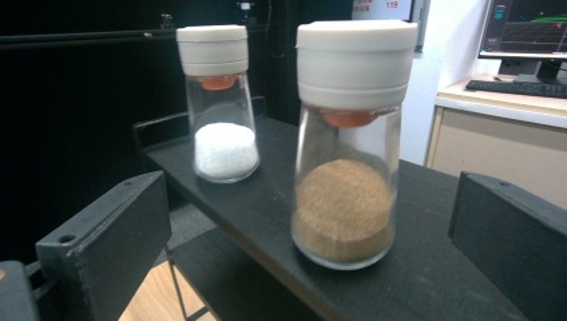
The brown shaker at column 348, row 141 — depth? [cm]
Around 15 cm
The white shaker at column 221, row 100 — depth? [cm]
Around 26 cm
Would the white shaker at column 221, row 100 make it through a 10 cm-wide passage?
Yes
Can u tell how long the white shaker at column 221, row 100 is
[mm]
Around 140 mm
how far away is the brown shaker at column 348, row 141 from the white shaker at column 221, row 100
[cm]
Around 14 cm
